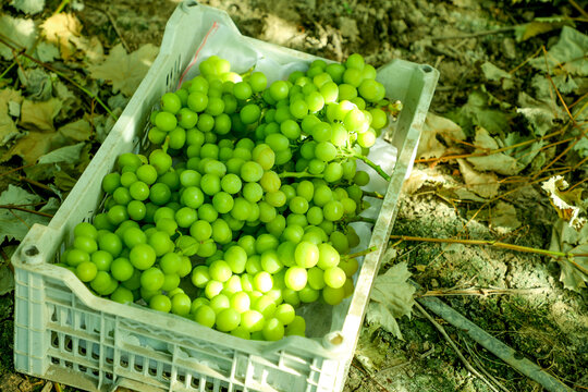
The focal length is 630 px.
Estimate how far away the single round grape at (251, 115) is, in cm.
61.2
